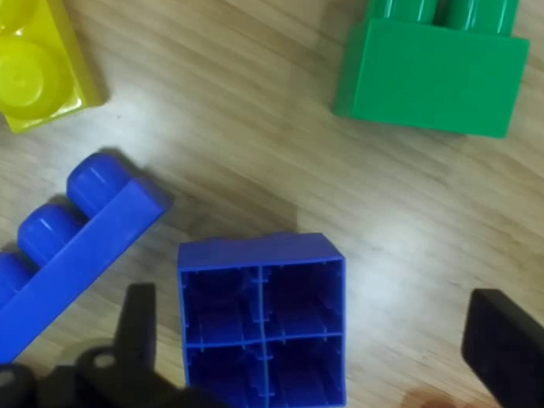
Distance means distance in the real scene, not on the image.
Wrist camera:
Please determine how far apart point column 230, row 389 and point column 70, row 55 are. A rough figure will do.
15 cm
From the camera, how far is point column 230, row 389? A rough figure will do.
24 cm
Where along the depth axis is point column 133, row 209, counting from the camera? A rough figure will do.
23 cm
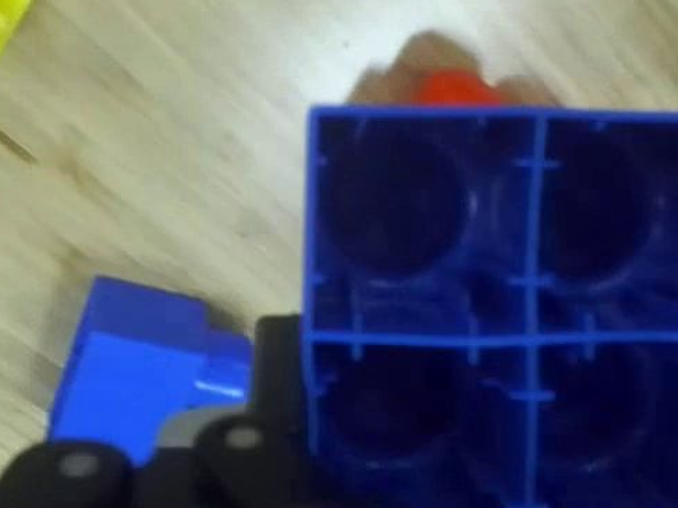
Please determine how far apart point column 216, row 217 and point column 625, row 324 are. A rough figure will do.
21 cm
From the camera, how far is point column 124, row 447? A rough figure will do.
34 cm
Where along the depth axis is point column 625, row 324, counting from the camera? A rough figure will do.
14 cm
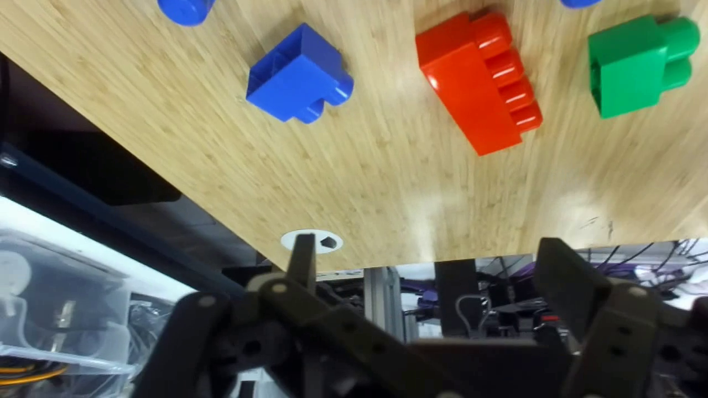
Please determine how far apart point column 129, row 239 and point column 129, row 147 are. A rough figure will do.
30 cm
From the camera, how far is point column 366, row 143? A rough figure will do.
40 cm
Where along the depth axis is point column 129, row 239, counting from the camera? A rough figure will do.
65 cm
